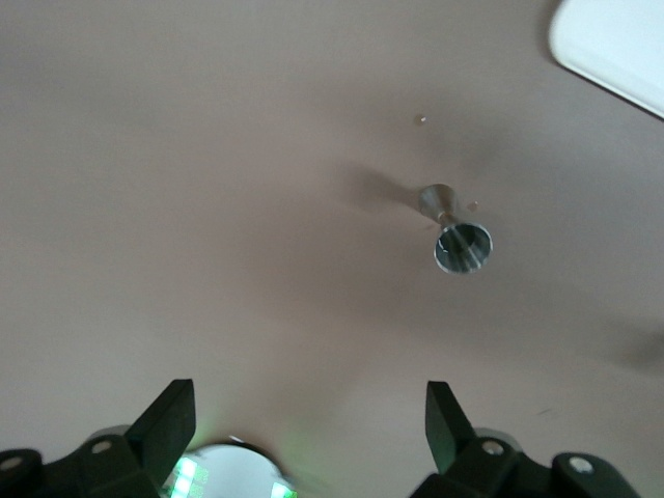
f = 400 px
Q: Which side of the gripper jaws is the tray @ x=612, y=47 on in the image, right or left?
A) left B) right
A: B)
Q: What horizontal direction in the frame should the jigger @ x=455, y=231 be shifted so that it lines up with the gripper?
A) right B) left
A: B)
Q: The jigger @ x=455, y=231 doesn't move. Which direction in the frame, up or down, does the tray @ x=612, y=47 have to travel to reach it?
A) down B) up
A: A)
